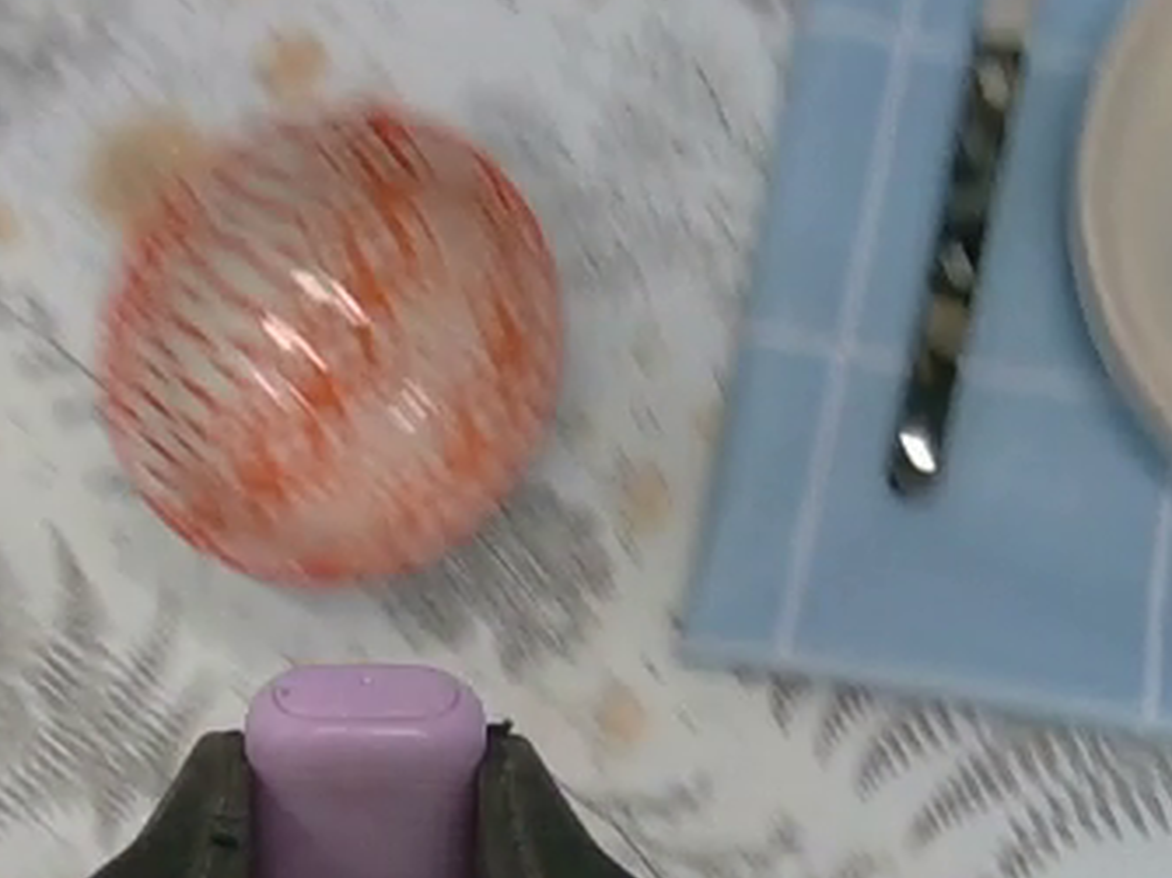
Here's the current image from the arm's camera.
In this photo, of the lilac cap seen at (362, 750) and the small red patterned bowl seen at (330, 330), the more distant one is the small red patterned bowl.
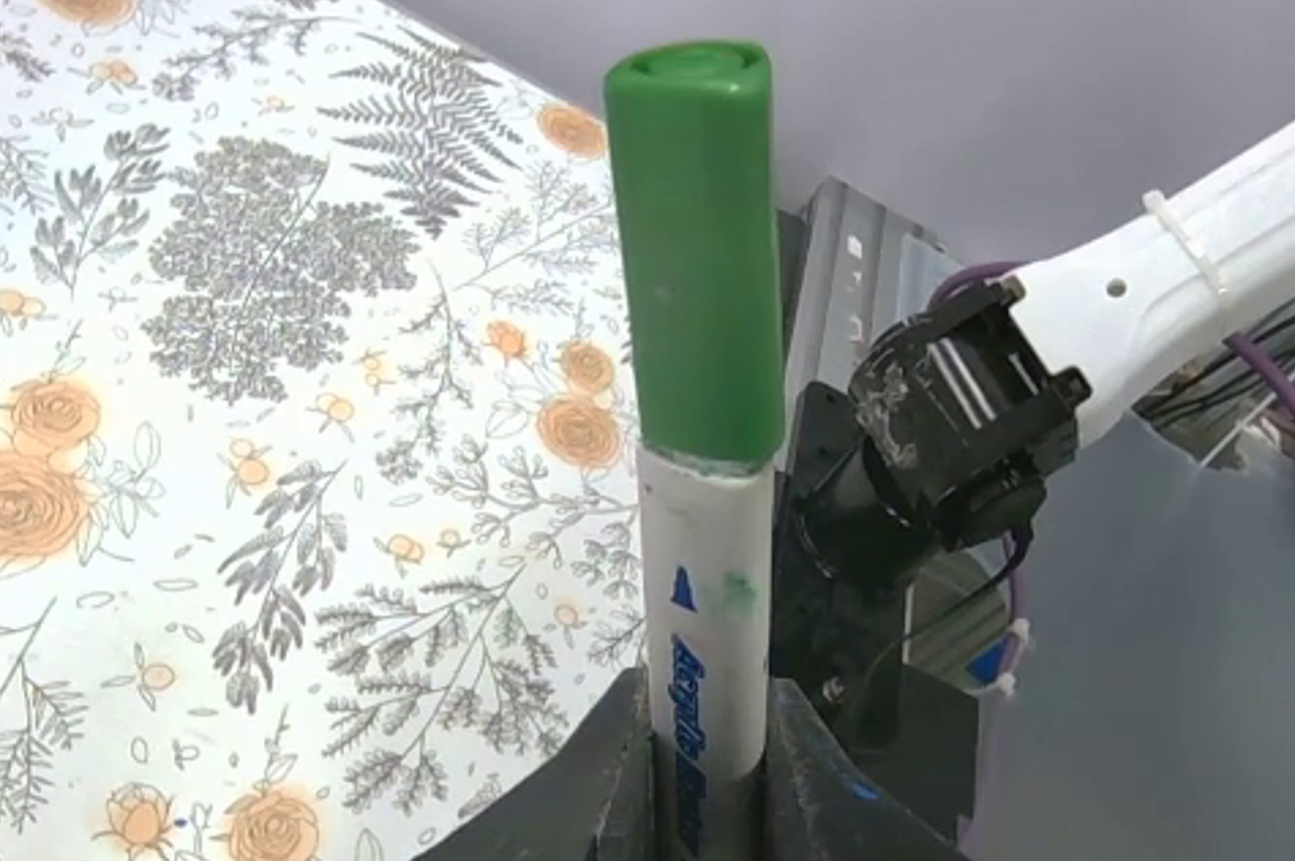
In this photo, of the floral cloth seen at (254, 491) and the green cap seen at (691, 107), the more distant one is the floral cloth.
